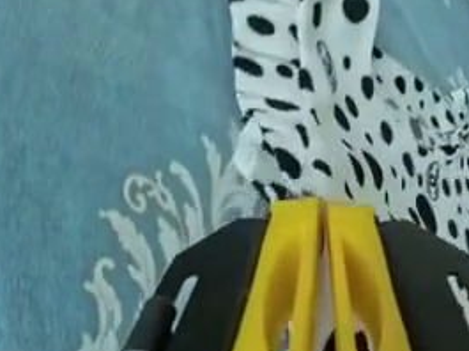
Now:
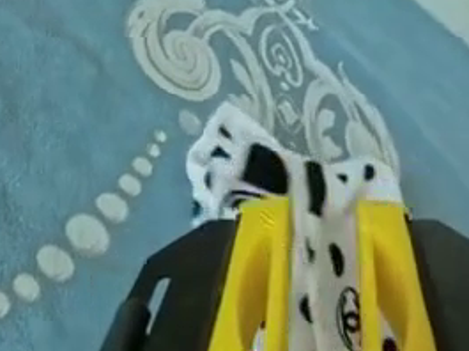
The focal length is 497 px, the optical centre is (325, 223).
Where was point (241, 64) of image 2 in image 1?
out of view
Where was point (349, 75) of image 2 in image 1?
out of view
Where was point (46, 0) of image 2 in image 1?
out of view
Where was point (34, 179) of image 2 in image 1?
out of view
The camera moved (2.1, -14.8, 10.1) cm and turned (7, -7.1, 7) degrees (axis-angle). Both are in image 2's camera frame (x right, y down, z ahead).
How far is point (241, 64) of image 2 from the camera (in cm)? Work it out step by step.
In image 1: out of view, so can't triangulate
Estimated depth ≈ 38.4 cm
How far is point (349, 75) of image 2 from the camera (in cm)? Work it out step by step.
In image 1: out of view, so can't triangulate
Estimated depth ≈ 49.6 cm
